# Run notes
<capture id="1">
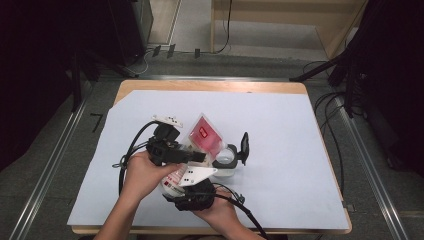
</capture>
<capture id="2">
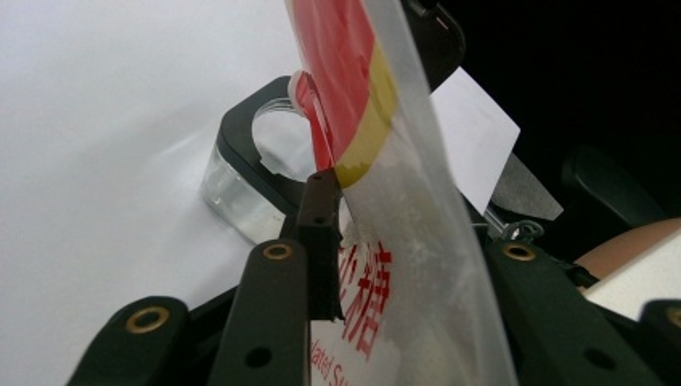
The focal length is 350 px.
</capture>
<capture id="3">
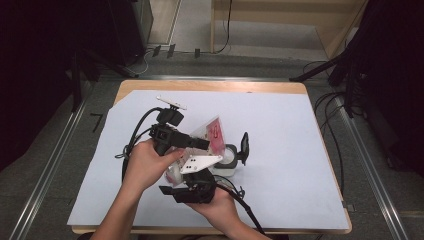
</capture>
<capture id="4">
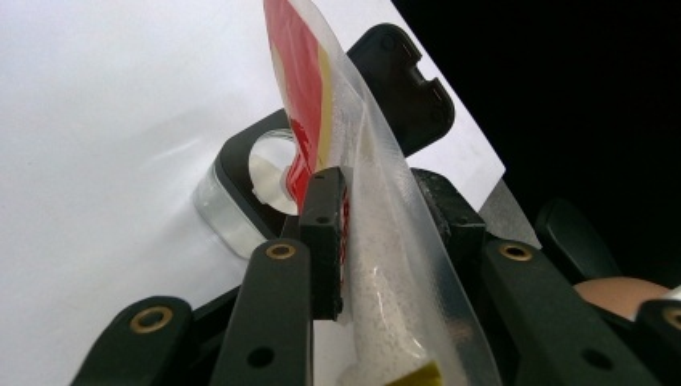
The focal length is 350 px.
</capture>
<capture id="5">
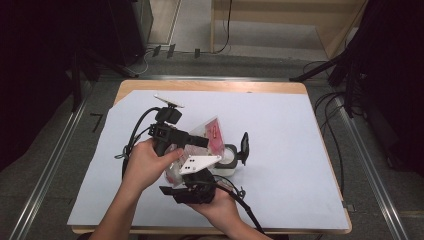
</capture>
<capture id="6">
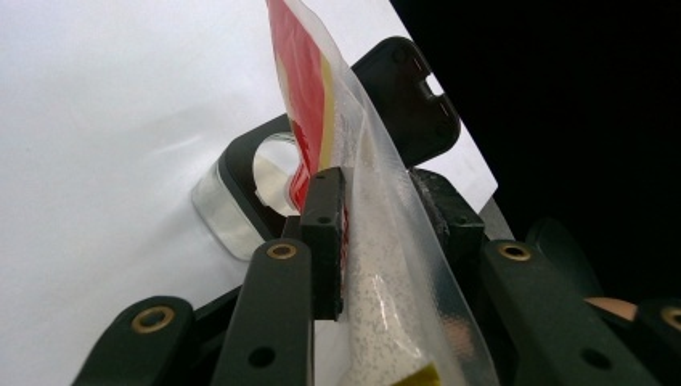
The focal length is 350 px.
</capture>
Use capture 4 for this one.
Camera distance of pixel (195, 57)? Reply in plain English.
Roughly 293 millimetres from the viewpoint.

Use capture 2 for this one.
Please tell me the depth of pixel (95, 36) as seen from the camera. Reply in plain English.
255 millimetres.

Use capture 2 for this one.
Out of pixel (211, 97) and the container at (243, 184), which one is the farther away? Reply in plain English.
Probably pixel (211, 97).

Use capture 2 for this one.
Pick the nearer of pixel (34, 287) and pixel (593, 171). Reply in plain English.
pixel (34, 287)

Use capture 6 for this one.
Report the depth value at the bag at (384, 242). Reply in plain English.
Estimated at 87 millimetres.

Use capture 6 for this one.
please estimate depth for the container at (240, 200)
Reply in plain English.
About 200 millimetres from the camera.

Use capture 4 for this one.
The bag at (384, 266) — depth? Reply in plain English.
I'd say 78 millimetres.

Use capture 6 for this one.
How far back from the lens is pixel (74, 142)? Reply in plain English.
It's about 224 millimetres away.

